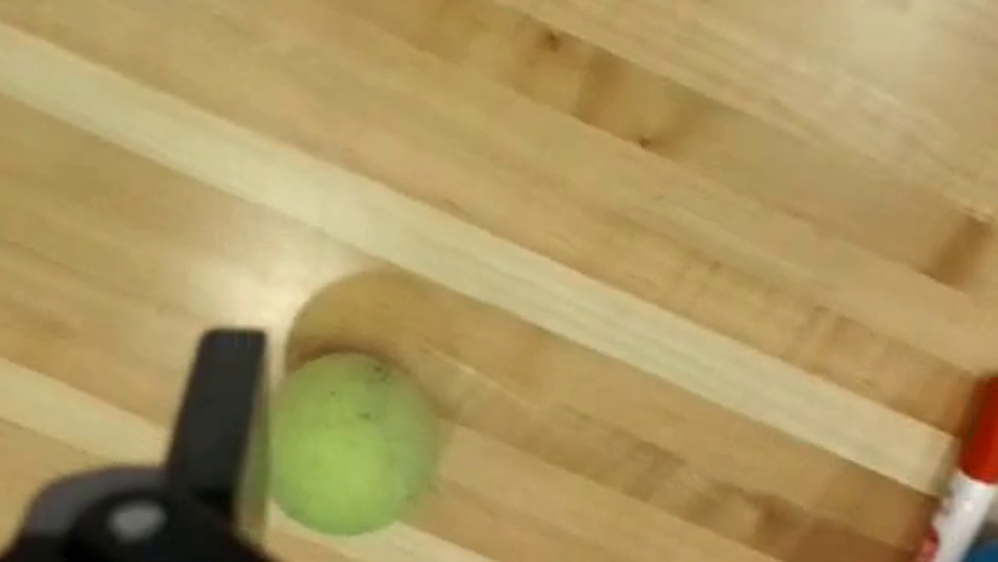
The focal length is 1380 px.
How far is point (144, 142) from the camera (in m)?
0.492
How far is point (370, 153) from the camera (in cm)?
48.7
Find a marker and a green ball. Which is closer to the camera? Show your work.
Marker: at (944, 551), depth ≈ 52.5 cm
Green ball: at (351, 444), depth ≈ 47.0 cm
Comparison: 47.0 < 52.5
Answer: green ball
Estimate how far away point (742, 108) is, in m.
0.470
